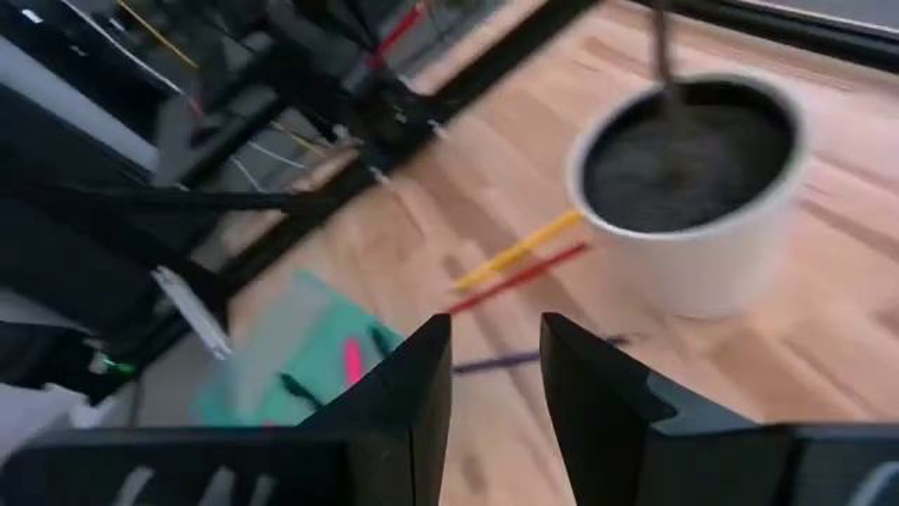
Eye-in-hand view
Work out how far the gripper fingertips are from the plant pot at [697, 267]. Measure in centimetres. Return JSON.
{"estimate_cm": 20.3}
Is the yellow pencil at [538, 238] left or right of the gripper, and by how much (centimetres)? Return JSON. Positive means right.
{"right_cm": 7.2}
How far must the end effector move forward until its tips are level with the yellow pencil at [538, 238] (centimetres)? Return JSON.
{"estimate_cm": 34.9}
